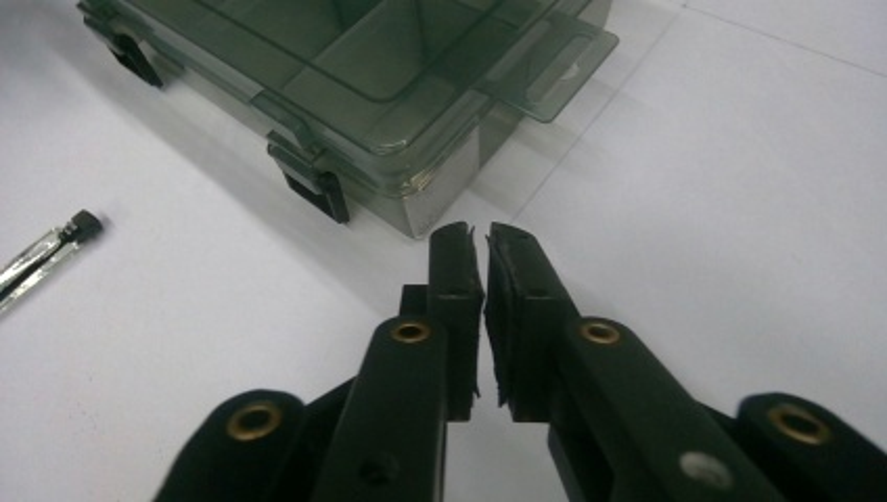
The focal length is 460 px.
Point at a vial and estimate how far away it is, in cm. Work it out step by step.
Pixel: (47, 252)
Endpoints: (31, 243), (52, 268)
Apparent span = √((52 - 31)² + (268 - 243)²) = 33 px
Physical span ≈ 1.1 cm
Depth = focal length · physical span / apparent span = 460 · 1.1 / 33 = 15.3 cm
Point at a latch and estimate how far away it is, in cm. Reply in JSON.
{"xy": [316, 189], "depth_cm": 14.0}
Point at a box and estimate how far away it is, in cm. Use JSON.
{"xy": [346, 72], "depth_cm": 13.3}
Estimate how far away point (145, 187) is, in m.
0.178
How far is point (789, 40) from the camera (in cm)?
17.9
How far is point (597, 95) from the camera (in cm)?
17.6
